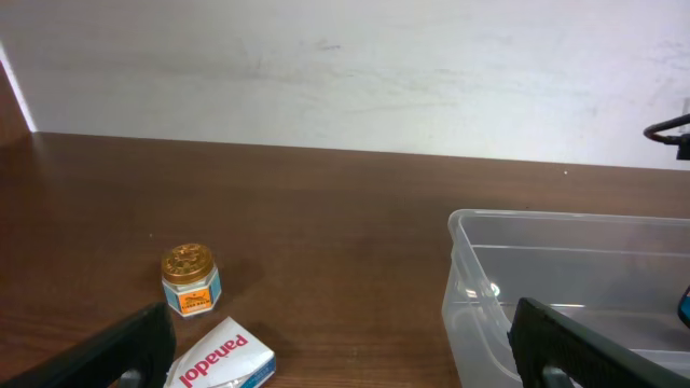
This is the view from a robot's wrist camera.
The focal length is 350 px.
Q: which of the surface at <657, 174> and the surface at <165, 41> does the camera see from farther away
A: the surface at <657, 174>
Q: Could you check if the surface at <583, 19> is closer to the camera than 70cm?
A: yes
Q: What's the straight distance from the surface at <410, 307> over to the surface at <197, 210> in cm?
A: roughly 27.9cm
Q: In this picture, how far from the camera is the surface at <410, 307> in cm?
A: roughly 32.0cm
